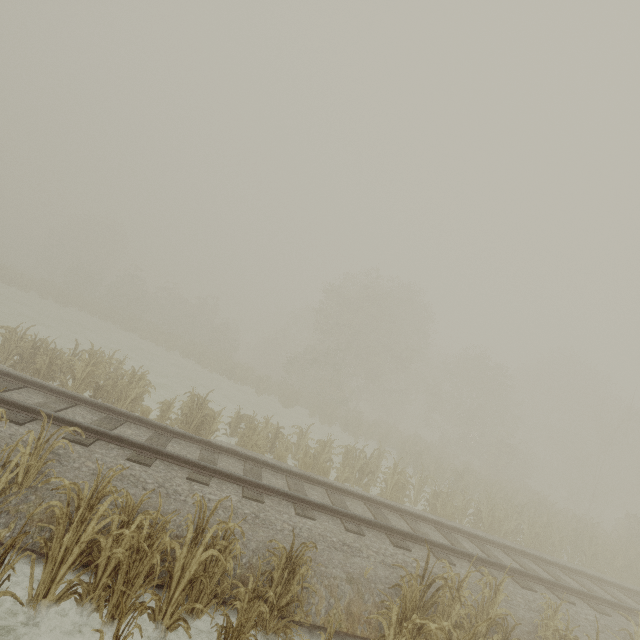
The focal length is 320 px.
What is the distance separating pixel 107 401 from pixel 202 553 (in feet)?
27.1

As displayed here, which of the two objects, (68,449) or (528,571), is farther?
(528,571)

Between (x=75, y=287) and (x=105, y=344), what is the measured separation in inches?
856

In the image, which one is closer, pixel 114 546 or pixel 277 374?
pixel 114 546

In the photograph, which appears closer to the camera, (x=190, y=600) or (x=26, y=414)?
(x=190, y=600)

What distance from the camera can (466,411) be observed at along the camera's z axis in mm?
32875

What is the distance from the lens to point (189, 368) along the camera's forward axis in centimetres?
2802

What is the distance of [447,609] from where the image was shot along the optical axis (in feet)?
17.7

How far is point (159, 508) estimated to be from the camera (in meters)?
4.25

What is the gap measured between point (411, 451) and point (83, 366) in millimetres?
18156

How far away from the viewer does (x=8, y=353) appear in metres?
10.7

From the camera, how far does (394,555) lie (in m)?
7.01

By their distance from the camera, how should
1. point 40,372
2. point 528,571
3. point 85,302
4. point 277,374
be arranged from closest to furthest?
point 528,571 → point 40,372 → point 85,302 → point 277,374

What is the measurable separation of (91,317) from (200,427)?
30044 millimetres

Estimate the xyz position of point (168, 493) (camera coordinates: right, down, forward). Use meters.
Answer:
(-2.84, 3.26, 6.01)

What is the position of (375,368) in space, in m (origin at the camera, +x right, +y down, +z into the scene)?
(5.08, 4.44, 29.30)

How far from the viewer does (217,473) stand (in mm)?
7098

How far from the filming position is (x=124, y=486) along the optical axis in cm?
574

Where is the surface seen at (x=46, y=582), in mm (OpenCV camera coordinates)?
(-3299, 3166, 3859)

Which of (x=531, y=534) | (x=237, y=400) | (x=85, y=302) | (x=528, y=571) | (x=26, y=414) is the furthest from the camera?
(x=85, y=302)
